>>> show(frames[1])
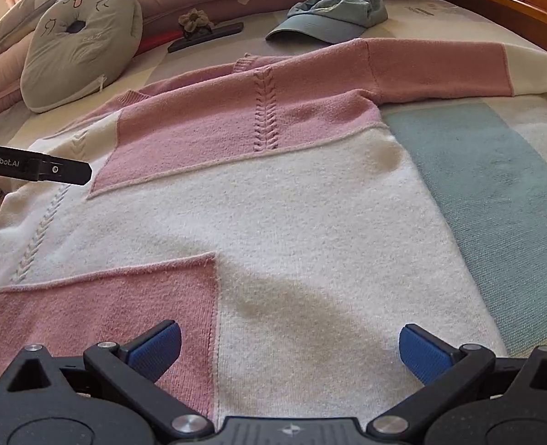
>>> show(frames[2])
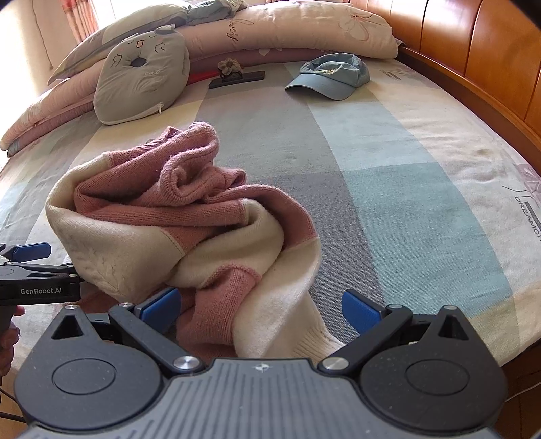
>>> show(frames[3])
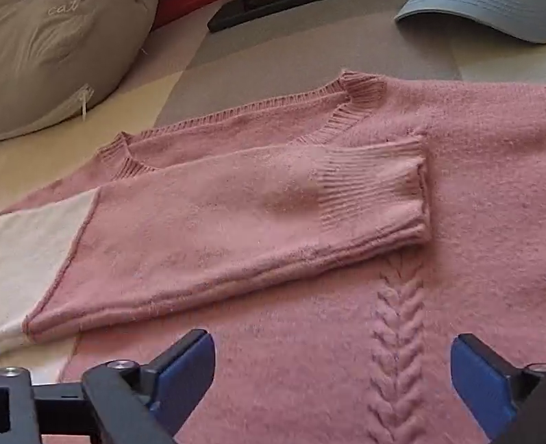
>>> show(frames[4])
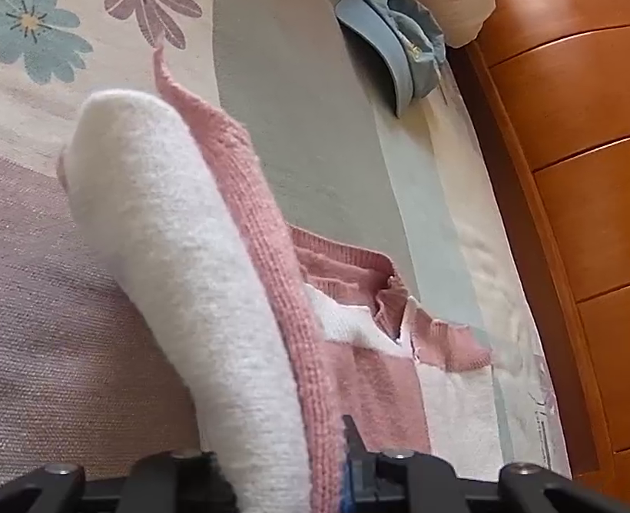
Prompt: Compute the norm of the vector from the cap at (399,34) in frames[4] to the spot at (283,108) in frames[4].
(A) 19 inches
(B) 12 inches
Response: (B) 12 inches

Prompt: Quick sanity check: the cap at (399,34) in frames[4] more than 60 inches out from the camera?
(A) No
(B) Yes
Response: (A) No

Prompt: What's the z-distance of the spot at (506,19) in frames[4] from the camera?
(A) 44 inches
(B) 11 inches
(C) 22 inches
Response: (A) 44 inches

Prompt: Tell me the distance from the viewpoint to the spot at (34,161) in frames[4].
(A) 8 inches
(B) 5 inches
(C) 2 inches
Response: (A) 8 inches

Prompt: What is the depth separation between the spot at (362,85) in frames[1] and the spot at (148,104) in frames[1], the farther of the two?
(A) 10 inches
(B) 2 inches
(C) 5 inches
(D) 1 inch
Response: (B) 2 inches

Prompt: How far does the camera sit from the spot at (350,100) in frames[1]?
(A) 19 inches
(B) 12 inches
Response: (B) 12 inches

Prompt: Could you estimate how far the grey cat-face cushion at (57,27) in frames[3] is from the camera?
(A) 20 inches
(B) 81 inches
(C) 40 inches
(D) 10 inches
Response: (A) 20 inches

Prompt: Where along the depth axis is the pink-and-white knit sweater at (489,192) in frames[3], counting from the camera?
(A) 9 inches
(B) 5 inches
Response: (A) 9 inches

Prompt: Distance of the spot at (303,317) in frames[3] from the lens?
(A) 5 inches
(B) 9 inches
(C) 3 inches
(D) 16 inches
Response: (B) 9 inches

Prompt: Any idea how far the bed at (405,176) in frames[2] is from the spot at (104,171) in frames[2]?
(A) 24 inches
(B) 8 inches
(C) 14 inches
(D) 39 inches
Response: (C) 14 inches

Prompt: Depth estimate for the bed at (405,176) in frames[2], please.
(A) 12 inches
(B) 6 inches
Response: (A) 12 inches

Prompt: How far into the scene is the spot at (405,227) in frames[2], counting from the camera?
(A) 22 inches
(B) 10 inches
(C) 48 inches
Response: (B) 10 inches

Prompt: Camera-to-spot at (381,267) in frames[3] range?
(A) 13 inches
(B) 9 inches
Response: (B) 9 inches

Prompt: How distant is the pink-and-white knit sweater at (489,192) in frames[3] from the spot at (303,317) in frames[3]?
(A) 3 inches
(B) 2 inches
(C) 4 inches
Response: (C) 4 inches

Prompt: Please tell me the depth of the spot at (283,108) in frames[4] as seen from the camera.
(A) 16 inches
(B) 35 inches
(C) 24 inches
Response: (A) 16 inches

